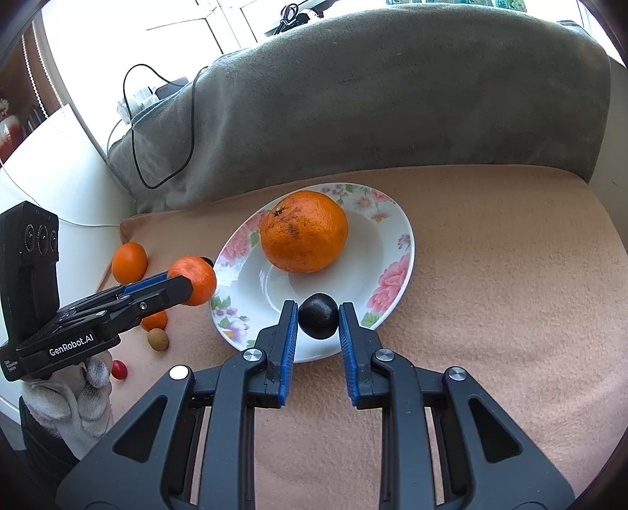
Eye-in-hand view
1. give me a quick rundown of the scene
A gripper is closing around a round black object over a white floral plate that also holds a large orange fruit. To the left, a gloved hand holds a second gripper with a smaller orange fruit at its tips, and more small round items sit on the tan cloth-covered surface. A grey padded cover and a black cable are at the back.
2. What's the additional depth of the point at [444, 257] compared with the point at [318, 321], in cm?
5.8 cm
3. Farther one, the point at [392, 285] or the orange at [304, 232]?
the orange at [304, 232]
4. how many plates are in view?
There is one plate.
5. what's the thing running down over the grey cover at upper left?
It's a thin black cable.
